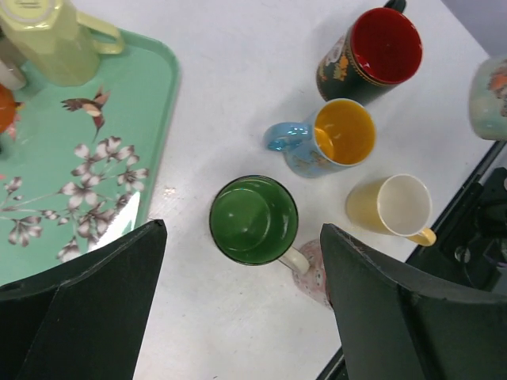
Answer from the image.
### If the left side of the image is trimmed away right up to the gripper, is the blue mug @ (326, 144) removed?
No

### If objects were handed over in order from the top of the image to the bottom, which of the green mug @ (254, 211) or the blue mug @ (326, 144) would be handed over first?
The blue mug

